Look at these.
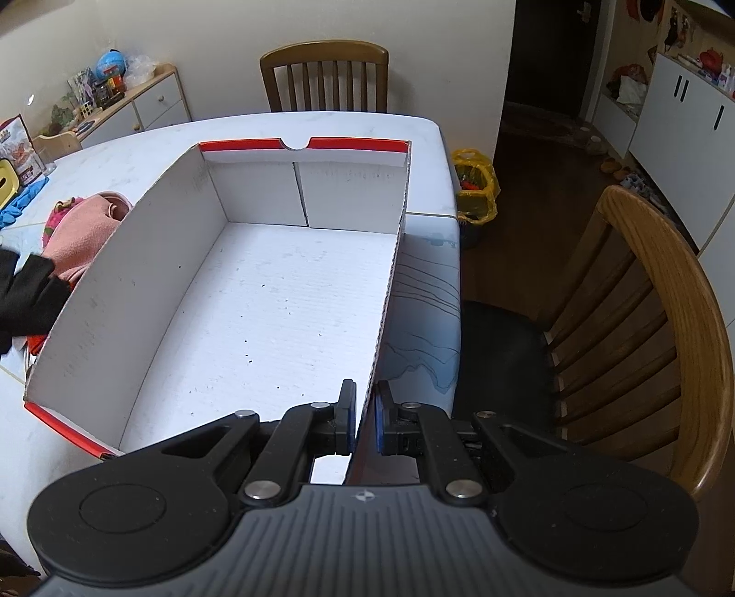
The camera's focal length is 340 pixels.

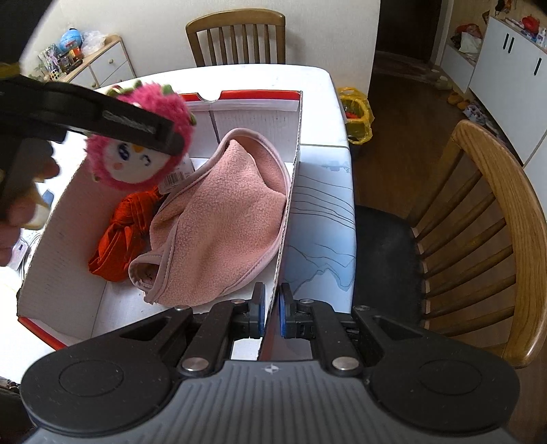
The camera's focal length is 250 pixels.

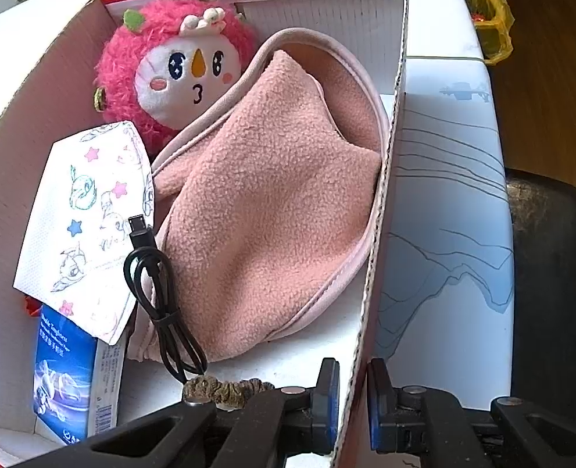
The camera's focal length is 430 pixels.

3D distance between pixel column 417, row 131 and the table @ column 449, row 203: 57 mm
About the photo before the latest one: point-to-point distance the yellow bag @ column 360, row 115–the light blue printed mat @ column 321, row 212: 1128 mm
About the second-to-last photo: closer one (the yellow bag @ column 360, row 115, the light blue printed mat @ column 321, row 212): The light blue printed mat
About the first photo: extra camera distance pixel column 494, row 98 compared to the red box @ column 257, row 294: 720 mm
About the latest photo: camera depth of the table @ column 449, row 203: 236 mm
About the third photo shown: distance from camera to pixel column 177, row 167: 190 mm
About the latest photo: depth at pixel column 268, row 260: 197 mm
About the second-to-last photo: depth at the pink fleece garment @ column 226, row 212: 200 mm
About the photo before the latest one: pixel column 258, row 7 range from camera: 806 mm
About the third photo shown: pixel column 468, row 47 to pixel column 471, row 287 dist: 199 mm
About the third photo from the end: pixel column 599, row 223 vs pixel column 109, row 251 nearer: Pixel column 109, row 251
